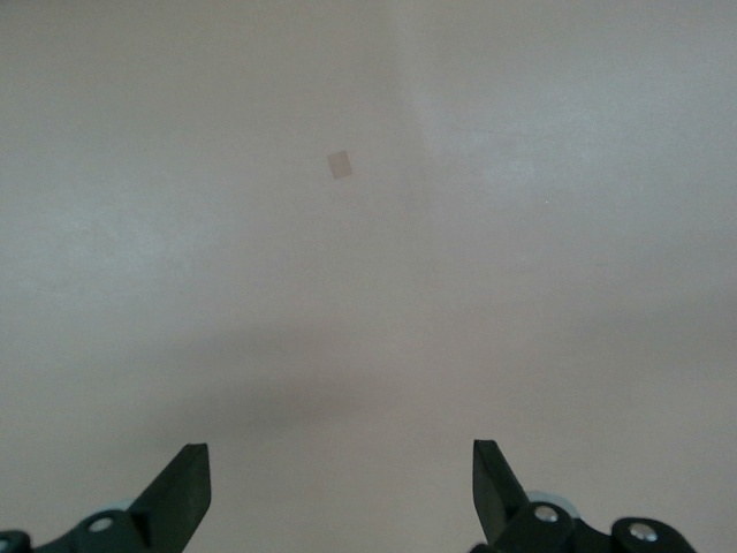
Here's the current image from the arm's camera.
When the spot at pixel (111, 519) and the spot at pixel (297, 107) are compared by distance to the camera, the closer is the spot at pixel (111, 519).
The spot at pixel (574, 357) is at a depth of 543 mm.
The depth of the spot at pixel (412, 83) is 512 mm.
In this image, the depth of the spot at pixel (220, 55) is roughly 517 mm.
